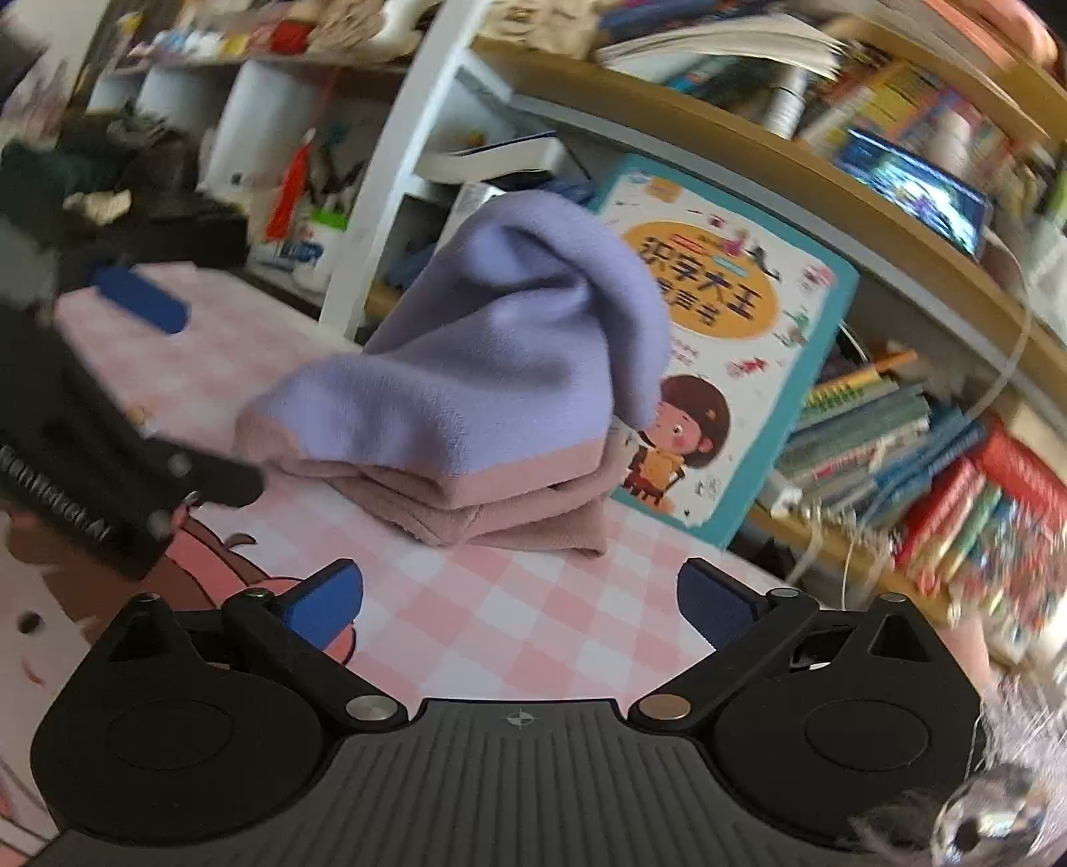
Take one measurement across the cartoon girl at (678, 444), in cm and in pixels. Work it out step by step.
Actual span ≈ 10.5 cm
Endpoints: (653, 504), (706, 381)
Span in the image = √((706 - 653)² + (504 - 381)²) = 134 px
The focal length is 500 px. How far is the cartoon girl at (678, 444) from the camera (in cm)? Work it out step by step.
Distance from the camera = focal length × actual span / span in the image = 500 × 10.5 / 134 = 39.2 cm
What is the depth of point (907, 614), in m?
0.067
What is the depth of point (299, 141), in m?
0.701
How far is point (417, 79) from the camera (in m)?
0.376
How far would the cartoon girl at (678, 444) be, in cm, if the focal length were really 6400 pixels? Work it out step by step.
Distance from the camera = focal length × actual span / span in the image = 6400 × 10.5 / 134 = 501.5 cm
